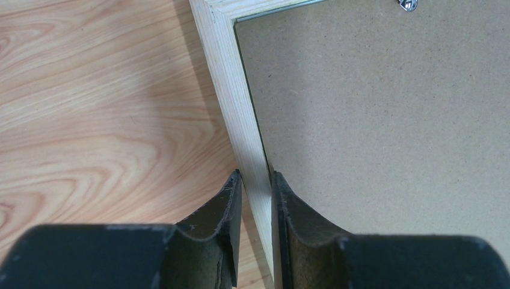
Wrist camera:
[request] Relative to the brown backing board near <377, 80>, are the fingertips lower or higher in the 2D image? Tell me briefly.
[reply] The fingertips are lower in the 2D image.
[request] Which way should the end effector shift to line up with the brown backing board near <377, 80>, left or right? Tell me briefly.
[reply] To line up with the brown backing board near <377, 80>, the gripper must shift right.
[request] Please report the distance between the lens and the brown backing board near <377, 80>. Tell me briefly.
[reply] The estimated depth of the brown backing board near <377, 80> from the camera is 0.144 m.
